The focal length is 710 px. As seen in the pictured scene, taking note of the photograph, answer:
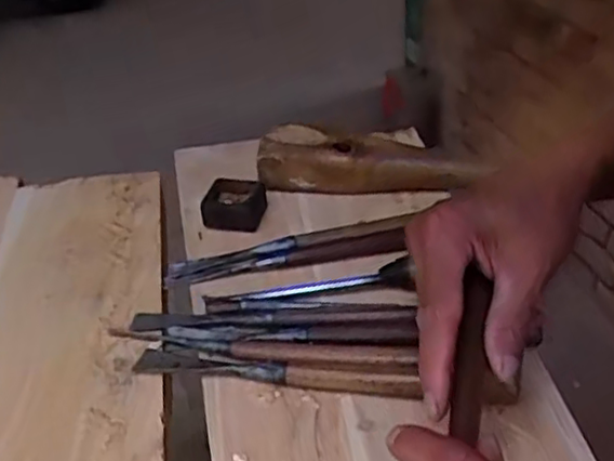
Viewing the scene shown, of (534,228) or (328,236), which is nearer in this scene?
(534,228)

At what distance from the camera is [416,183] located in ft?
2.15

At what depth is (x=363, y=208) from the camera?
65.8cm

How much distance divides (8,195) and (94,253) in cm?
14.0

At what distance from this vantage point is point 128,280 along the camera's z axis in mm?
579

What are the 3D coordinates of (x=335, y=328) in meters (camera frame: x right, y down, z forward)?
(0.020, 0.068, 0.496)

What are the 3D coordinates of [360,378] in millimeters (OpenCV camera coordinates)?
(34, 94, 450)

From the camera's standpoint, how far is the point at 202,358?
490mm

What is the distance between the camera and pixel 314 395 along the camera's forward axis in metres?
0.46

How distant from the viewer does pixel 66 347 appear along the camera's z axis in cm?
51.6

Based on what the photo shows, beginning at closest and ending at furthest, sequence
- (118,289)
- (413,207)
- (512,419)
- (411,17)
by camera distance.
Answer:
(512,419) < (118,289) < (413,207) < (411,17)

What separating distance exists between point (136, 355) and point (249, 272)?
11.8 cm

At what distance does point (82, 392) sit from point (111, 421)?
0.131ft

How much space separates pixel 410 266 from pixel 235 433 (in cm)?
18.6

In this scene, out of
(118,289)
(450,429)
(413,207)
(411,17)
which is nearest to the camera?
(450,429)

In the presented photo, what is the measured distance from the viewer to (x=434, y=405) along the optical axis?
1.148 ft

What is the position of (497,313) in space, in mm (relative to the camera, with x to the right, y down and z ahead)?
(99, 43, 366)

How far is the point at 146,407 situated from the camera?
1.500 feet

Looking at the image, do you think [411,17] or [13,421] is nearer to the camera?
[13,421]

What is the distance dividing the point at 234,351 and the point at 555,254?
224 millimetres

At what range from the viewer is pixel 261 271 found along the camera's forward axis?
22.69 inches

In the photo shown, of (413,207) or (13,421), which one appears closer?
(13,421)

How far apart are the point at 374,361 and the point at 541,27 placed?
1435 millimetres
